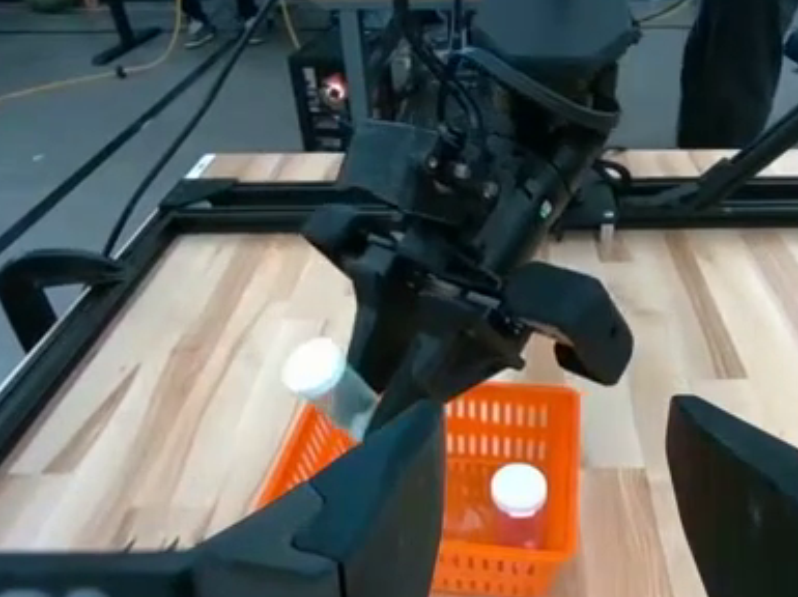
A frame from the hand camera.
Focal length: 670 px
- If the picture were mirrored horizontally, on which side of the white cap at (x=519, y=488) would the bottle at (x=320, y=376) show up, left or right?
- right
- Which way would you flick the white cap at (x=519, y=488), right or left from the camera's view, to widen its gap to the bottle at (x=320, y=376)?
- right
